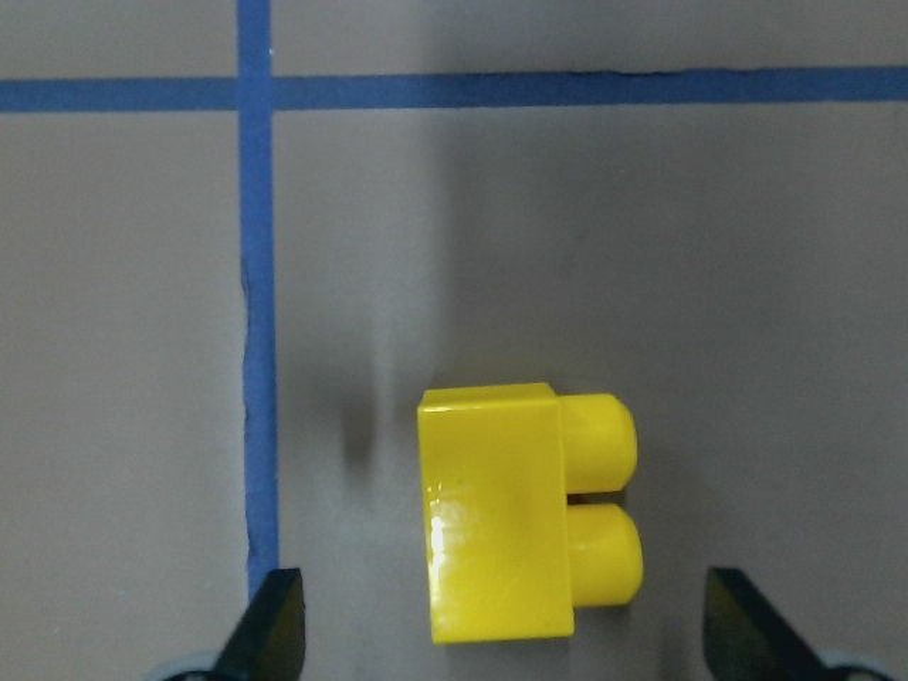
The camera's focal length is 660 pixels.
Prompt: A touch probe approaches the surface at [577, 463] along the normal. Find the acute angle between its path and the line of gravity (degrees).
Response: 12 degrees

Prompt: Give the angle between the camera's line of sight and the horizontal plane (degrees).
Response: 85 degrees

